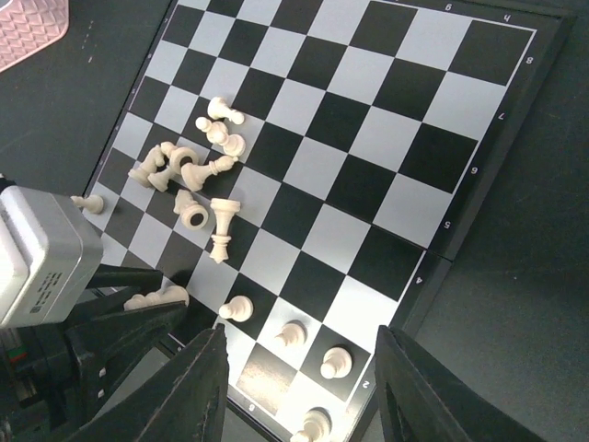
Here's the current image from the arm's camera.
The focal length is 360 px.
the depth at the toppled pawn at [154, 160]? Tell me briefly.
Roughly 265 mm.
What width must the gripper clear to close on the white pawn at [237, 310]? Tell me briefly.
Roughly 19 mm.
